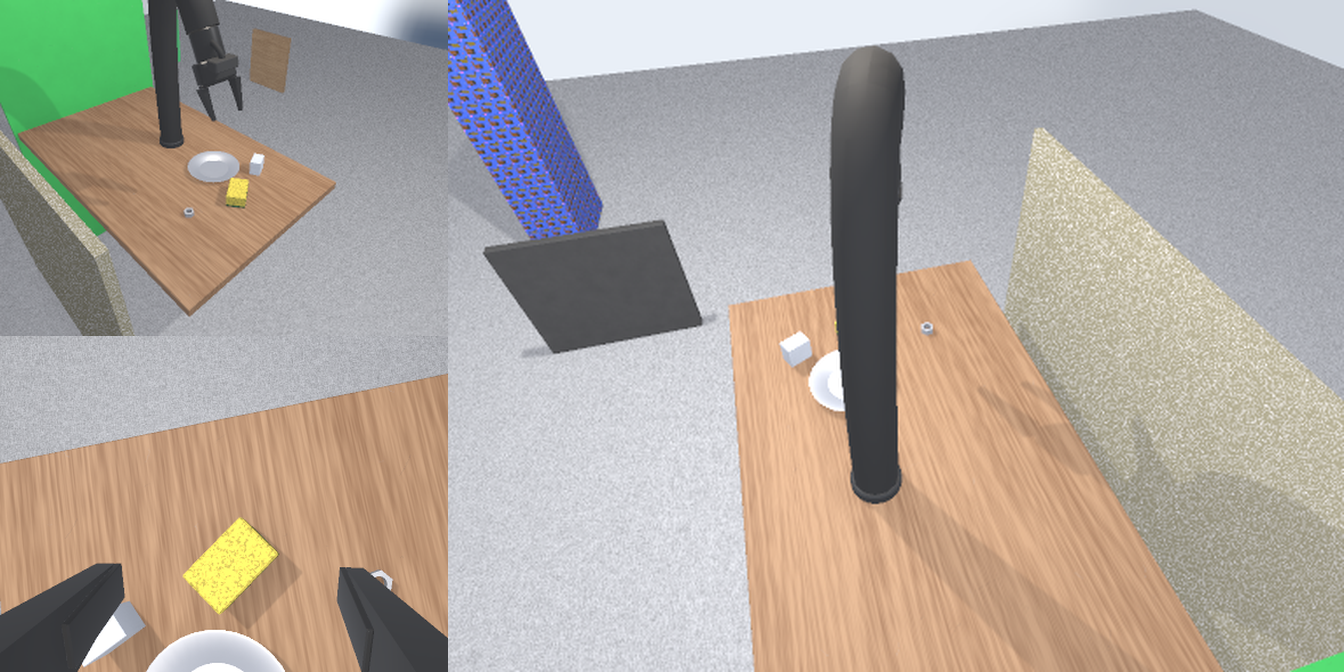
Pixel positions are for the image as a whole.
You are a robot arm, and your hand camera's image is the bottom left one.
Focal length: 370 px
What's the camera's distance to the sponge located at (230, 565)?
Its depth is about 37.6 centimeters.
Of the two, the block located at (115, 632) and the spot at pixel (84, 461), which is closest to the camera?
the block located at (115, 632)
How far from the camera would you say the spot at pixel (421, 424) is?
Its depth is about 39.5 centimeters.
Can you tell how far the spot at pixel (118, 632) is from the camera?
Approximately 37.9 centimeters.
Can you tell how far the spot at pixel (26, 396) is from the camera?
Roughly 134.3 centimeters.
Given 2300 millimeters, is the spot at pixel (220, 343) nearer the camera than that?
yes
